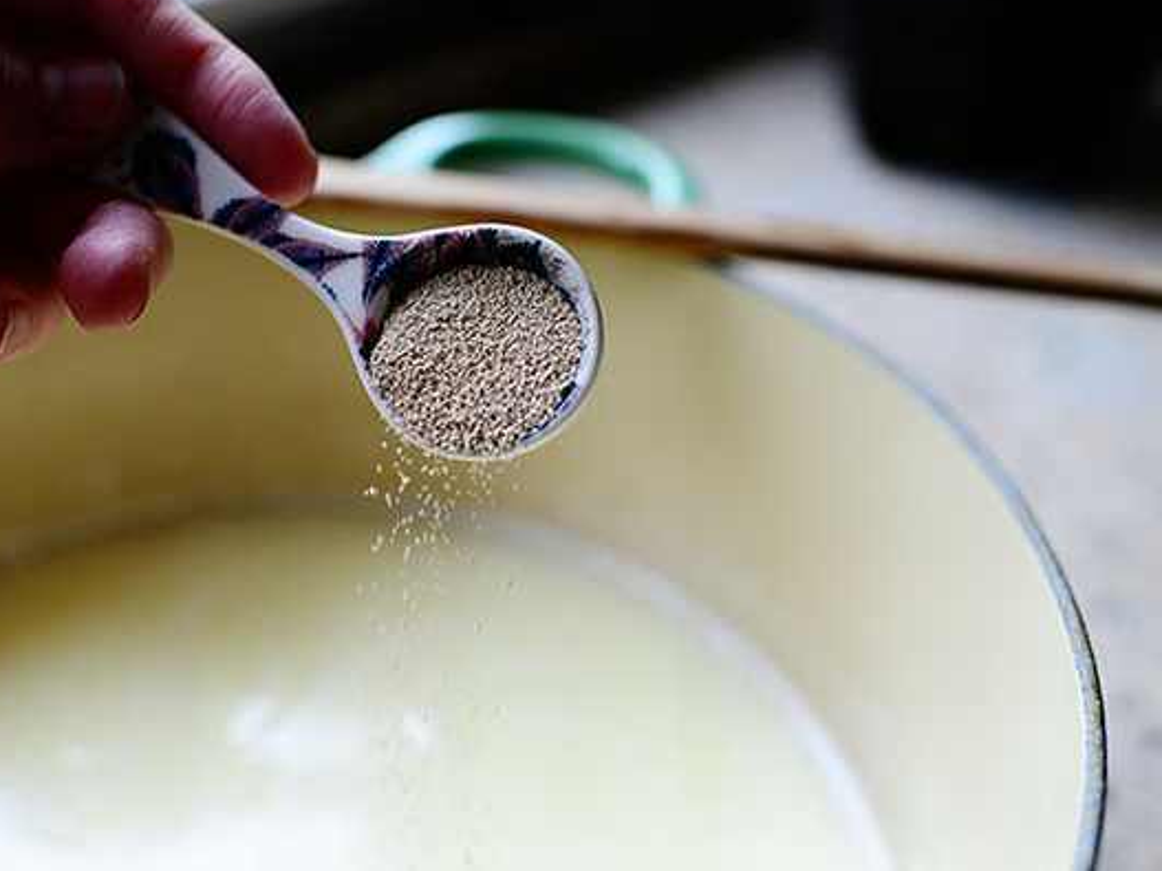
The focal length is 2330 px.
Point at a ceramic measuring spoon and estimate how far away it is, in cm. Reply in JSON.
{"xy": [349, 256], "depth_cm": 36.8}
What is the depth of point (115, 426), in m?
0.48
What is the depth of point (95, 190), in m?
0.38
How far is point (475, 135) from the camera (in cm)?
46.3
